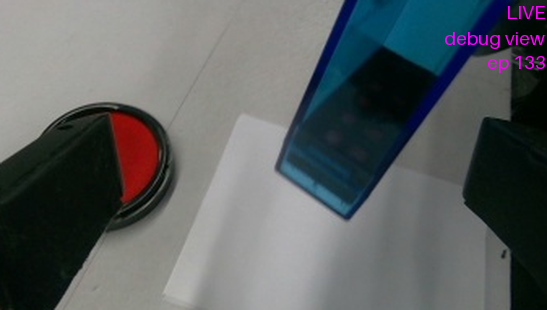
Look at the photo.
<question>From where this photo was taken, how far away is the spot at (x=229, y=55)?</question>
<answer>Maybe 9.1 inches.</answer>
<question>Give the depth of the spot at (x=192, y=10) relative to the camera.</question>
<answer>Roughly 9.7 inches from the viewpoint.</answer>
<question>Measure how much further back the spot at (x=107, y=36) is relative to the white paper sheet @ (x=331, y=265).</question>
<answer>The gap is 2.1 inches.</answer>
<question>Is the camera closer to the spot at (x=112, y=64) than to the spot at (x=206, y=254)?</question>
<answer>No</answer>
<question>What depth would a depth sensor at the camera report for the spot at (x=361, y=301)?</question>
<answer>Looks like 6.6 inches.</answer>
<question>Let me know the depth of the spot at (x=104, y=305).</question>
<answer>Looks like 6.1 inches.</answer>
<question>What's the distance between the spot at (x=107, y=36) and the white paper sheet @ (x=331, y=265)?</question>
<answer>Best guess: 7.8 inches.</answer>
